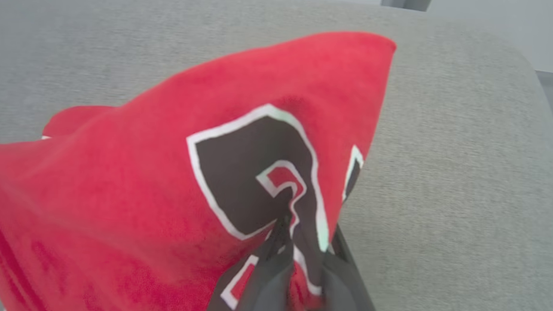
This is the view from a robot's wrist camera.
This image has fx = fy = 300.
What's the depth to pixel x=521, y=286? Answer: about 0.18 m
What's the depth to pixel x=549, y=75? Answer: about 0.64 m
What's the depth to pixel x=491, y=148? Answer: about 0.23 m
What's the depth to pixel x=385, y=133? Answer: about 0.23 m
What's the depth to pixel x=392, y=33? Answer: about 0.29 m
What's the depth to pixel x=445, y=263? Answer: about 0.19 m
